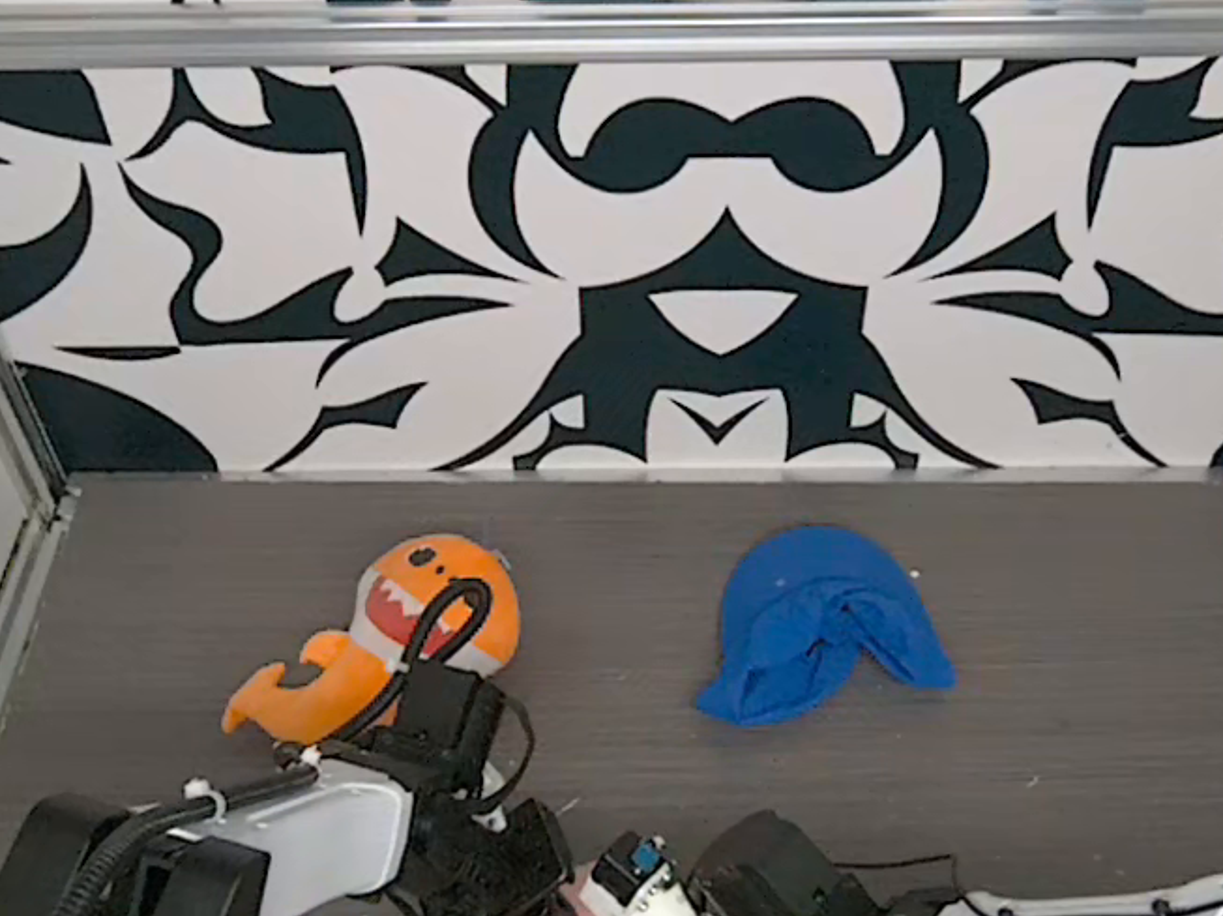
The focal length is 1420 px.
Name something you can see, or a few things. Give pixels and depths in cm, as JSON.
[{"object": "blue cloth cap", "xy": [798, 613], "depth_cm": 107.3}]
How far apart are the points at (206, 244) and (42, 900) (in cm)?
71.0
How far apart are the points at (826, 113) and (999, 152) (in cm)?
13.6
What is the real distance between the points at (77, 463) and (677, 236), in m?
0.589
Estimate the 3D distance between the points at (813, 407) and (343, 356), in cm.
40.3
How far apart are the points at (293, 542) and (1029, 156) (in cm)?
69.8
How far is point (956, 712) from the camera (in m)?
1.107
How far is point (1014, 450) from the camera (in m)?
1.275
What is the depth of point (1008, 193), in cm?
108.8
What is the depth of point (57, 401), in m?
1.225
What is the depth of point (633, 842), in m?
0.844
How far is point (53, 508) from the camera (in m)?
1.257
